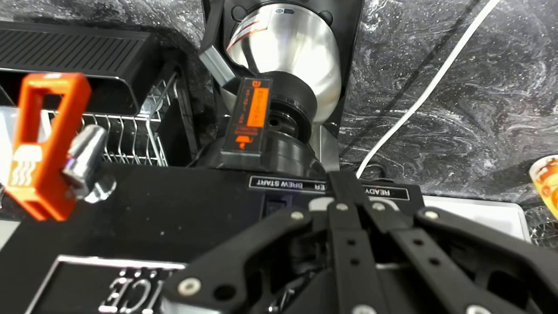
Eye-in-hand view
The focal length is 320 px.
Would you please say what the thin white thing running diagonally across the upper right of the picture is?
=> It looks like a white cable or cord lying on the grey surface.
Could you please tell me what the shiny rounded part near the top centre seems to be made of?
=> It seems to be made of polished metal, possibly stainless steel.
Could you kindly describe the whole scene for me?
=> A black machine labelled with the words "brew start" and "ready" sits on a grey, marbled surface, with a shiny metal part near the top centre. An orange clip-like object is on the left in front of a metal wire rack, and a white cable crosses the surface on the right. Black gripper parts fill the bottom of the view.
What's the range from the camera to the spot seen at (50, 157), in meters? Number only.
=> 0.140
nearer the camera? the coffee machine seen at (183, 204) or the spot seen at (290, 51)
=> coffee machine
